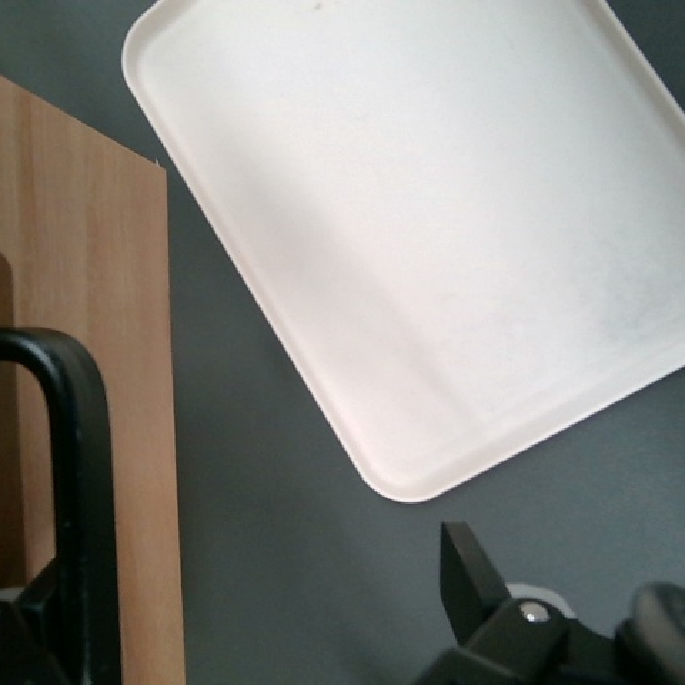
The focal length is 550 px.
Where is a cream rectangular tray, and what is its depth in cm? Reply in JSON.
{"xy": [483, 231], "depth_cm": 34.2}
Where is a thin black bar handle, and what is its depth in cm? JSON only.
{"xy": [64, 370], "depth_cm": 11.9}
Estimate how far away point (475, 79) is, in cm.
33.8
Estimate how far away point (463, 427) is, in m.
0.353
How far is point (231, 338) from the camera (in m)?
0.389
